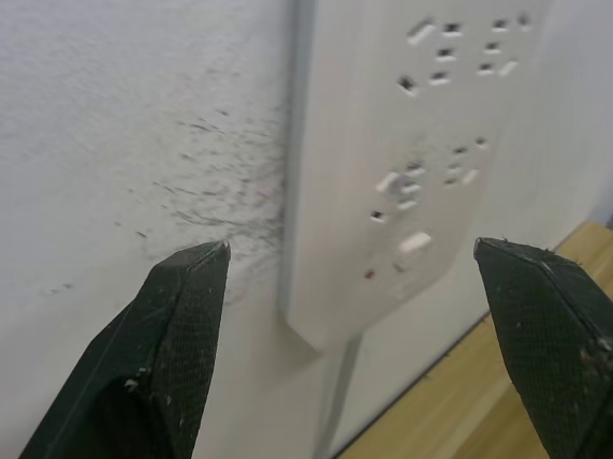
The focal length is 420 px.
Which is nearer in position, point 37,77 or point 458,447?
point 37,77

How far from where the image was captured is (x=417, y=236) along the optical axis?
0.532 ft

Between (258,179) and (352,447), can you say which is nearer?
(258,179)

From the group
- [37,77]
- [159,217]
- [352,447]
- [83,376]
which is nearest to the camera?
[83,376]

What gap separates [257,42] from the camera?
0.11 metres

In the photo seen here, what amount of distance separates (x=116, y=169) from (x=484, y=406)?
0.34m

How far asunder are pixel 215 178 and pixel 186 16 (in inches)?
1.78

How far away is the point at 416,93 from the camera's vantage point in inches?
4.86

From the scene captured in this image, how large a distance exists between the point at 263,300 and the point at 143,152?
6.9 centimetres

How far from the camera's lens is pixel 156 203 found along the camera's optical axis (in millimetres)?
121

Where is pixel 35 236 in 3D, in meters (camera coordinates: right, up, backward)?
(-0.066, -0.002, -0.105)

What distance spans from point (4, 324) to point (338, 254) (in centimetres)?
9.6

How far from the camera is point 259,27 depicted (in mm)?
112

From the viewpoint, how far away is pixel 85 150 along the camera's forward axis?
102 millimetres

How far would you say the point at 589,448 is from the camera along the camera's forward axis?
0.06 metres

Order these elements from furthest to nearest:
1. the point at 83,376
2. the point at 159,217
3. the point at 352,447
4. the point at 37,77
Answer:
1. the point at 352,447
2. the point at 159,217
3. the point at 37,77
4. the point at 83,376

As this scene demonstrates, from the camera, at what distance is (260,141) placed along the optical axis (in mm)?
130

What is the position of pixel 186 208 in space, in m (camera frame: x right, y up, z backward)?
(-0.036, 0.006, -0.127)

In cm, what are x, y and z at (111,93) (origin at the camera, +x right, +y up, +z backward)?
(-4.6, 3.2, -10.0)

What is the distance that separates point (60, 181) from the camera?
0.10m

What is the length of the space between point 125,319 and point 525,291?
71mm

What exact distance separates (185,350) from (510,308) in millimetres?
64
